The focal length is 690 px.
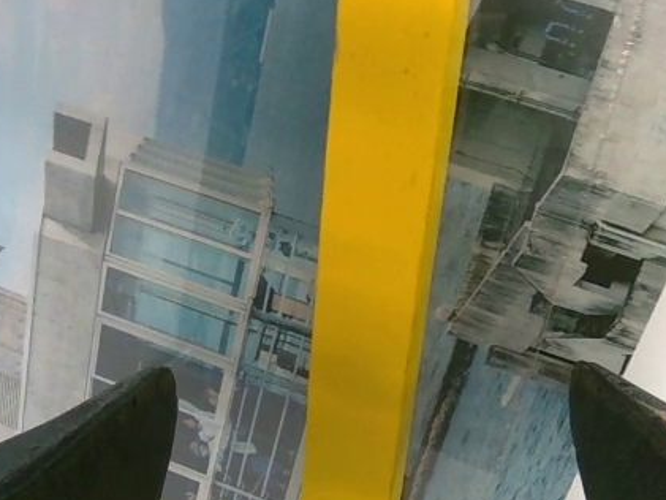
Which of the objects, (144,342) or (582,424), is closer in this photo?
(582,424)

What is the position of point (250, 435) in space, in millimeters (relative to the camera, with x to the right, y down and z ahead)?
(-21, 48, 177)

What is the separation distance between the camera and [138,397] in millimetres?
126

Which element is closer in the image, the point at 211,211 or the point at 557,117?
the point at 557,117

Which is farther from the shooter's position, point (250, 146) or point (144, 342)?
point (144, 342)

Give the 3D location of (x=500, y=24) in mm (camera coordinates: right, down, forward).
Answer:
(32, -43, 132)

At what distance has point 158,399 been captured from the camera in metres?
0.14

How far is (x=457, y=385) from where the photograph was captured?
6.07 inches

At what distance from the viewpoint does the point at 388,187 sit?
0.395 ft

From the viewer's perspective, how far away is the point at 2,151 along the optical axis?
0.17m

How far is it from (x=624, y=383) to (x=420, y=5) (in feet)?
0.25

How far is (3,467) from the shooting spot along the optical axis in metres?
0.09

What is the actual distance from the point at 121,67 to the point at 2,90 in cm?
3.2

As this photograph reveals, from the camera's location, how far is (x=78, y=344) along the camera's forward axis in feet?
0.60

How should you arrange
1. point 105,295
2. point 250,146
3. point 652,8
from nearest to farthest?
point 652,8, point 250,146, point 105,295

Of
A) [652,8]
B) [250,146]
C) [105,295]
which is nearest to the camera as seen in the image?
[652,8]

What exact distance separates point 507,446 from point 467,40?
90mm

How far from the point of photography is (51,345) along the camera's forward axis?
187mm

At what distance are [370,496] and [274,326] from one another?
48 millimetres

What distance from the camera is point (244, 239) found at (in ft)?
0.53

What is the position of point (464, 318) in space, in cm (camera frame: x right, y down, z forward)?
(2.9, 1.5, 15.0)
